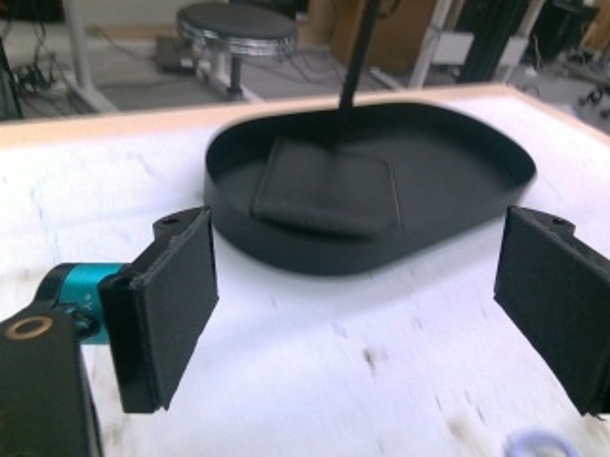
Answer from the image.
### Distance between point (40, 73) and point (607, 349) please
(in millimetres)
1971 mm

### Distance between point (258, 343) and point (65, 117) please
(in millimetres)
1573 mm

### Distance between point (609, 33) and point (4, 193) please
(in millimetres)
5145 mm

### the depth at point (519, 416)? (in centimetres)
19.6 cm

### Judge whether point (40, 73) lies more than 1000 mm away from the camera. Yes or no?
yes

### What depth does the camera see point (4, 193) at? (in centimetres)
25.6 cm

